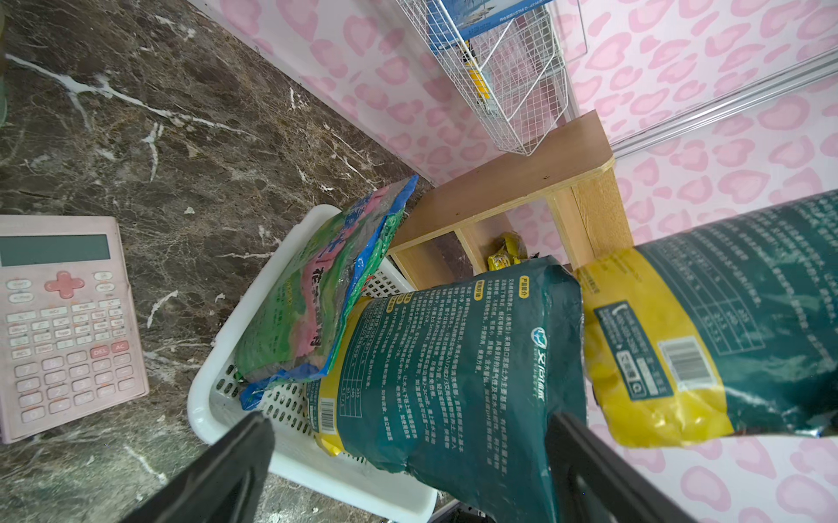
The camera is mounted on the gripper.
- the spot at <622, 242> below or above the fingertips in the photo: above
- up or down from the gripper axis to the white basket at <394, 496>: down
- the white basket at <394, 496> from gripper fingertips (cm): 34.0
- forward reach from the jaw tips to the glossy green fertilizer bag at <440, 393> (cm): 10.5
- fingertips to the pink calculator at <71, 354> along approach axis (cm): 11.8
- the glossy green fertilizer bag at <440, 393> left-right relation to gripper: right
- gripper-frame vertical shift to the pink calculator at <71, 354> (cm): down by 8.4
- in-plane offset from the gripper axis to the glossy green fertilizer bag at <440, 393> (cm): right by 2.5, then down by 11.0
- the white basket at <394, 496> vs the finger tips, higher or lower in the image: lower
